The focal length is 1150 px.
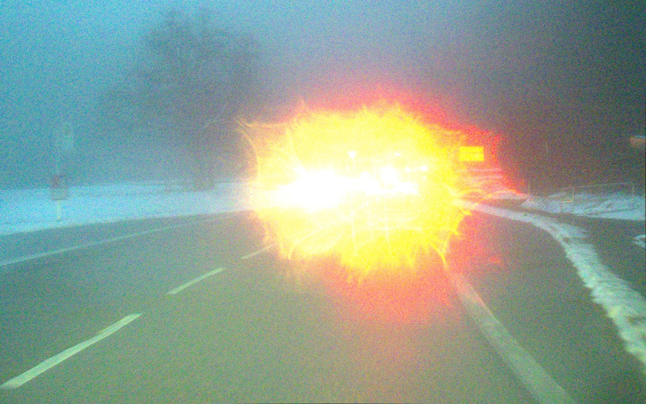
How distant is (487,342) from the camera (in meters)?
10.9

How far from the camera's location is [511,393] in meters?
8.27

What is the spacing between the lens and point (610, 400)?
8.18 m

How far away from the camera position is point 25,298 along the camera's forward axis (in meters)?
13.3

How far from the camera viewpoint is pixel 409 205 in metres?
43.4

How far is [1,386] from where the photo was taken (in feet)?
26.0

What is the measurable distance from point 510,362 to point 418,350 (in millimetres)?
975

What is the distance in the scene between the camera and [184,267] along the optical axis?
18.2 meters

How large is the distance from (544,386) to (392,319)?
3.69 meters

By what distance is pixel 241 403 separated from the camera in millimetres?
7545

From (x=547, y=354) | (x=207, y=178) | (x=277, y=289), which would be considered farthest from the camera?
(x=207, y=178)

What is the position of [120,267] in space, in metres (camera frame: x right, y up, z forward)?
(-3.06, -1.05, 17.57)

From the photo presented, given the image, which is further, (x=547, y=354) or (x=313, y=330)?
(x=313, y=330)

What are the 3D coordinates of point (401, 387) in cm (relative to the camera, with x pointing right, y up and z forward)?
(59, -137, 841)

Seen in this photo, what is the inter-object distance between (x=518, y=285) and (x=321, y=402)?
967cm

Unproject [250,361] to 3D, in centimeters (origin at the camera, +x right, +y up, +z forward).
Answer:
(-57, -130, 922)

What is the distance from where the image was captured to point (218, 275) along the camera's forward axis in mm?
16637

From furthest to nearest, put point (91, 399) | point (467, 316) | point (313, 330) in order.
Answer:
point (467, 316)
point (313, 330)
point (91, 399)

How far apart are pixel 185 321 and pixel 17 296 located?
3027mm

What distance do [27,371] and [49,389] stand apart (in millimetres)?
903

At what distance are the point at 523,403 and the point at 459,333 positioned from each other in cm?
380

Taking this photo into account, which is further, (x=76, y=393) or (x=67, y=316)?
(x=67, y=316)

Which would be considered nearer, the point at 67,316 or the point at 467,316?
the point at 67,316
